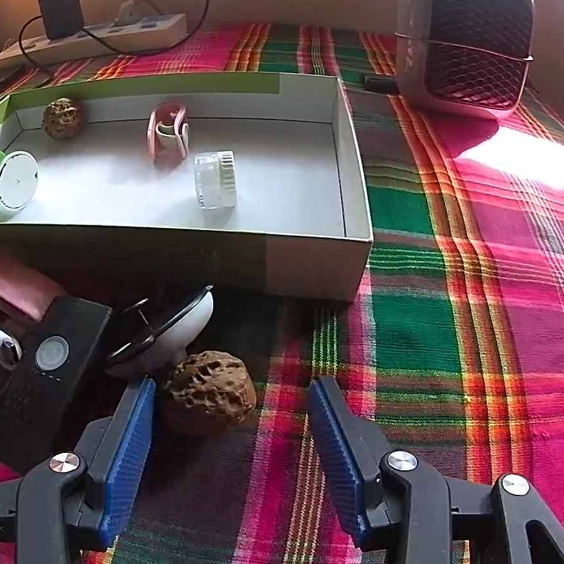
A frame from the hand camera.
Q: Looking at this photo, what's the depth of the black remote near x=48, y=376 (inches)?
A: 4.6 inches.
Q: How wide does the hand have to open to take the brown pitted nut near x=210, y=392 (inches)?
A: 1.2 inches.
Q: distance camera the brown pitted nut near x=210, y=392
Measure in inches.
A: 4.4 inches.
